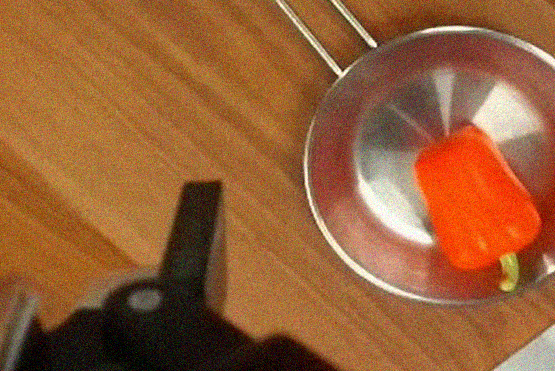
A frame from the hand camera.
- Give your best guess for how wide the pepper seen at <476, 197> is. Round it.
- 5 centimetres
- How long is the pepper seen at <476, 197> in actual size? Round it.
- 7 centimetres
